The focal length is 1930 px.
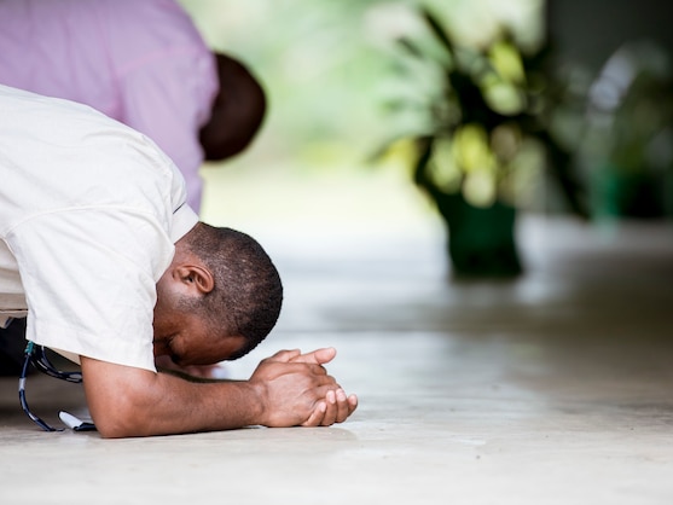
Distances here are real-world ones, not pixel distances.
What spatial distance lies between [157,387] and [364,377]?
1798 millimetres

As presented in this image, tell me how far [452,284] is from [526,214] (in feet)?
38.8

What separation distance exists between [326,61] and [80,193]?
2087 centimetres

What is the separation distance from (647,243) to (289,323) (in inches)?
311

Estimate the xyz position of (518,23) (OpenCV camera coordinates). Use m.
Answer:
(2.03, -2.55, 21.51)

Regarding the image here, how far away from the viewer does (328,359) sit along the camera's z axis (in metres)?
3.43

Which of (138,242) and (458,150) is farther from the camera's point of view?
(458,150)

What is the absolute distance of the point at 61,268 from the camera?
281 centimetres

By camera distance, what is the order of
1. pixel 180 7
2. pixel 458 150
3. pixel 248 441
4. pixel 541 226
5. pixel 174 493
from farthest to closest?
1. pixel 541 226
2. pixel 458 150
3. pixel 180 7
4. pixel 248 441
5. pixel 174 493

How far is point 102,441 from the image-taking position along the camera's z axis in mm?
3098

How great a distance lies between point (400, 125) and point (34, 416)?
2127 centimetres

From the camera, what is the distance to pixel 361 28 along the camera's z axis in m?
23.4

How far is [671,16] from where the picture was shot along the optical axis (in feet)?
64.0

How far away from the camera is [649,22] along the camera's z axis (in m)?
19.7

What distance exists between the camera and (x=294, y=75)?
77.3ft

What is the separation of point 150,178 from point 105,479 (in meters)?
0.50

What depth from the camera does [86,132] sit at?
297cm

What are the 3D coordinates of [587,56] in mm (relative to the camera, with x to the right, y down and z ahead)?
(2607, -2037, 20019)

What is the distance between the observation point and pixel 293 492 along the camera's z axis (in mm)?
2595

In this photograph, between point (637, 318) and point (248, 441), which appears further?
point (637, 318)

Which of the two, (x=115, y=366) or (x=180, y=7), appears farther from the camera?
(x=180, y=7)

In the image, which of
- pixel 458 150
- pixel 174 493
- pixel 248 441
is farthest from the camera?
pixel 458 150

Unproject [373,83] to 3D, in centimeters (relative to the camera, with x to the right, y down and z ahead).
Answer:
(46, -206, 2355)
